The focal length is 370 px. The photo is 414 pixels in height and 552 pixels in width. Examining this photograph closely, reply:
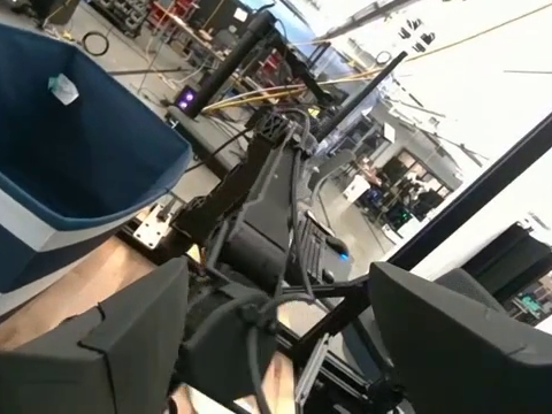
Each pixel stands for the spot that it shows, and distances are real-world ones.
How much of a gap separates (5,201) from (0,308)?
0.475ft

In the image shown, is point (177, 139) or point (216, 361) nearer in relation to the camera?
point (216, 361)

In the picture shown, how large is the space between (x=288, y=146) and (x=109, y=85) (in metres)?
0.333

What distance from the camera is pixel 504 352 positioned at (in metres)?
0.061

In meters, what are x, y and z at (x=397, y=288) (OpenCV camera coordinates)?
(0.029, 0.020, 0.092)

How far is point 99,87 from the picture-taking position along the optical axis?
23.27 inches

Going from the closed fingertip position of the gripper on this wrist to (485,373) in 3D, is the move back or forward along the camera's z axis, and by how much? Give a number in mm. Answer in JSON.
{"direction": "back", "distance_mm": 45}

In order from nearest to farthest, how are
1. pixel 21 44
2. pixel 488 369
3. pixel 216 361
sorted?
1. pixel 488 369
2. pixel 216 361
3. pixel 21 44

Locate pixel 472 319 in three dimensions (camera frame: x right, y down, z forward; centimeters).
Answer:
(3.7, 2.1, 7.3)

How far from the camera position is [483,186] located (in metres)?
0.667

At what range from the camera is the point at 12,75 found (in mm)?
512

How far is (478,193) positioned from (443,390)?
675 millimetres

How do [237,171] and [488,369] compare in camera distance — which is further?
[237,171]

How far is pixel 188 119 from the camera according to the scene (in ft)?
3.843

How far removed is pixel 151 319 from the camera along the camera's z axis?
75 millimetres

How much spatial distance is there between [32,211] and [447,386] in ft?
0.944

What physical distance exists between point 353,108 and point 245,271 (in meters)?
0.905

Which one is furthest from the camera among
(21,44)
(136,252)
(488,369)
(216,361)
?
(136,252)

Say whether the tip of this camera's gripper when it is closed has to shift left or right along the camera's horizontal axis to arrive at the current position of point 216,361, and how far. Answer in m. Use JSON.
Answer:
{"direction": "left", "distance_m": 0.043}

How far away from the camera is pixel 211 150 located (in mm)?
1111

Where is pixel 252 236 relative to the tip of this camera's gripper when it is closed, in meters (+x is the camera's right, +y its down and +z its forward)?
(-0.024, 0.008, 0.244)

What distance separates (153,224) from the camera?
77.3 centimetres

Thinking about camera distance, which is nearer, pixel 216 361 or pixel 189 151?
pixel 216 361

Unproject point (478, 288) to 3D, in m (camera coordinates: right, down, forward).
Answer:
(1.118, 0.451, 2.145)

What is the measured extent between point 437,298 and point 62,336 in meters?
0.074

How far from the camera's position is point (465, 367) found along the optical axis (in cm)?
7.0

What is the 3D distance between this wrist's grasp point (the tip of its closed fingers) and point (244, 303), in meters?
0.178
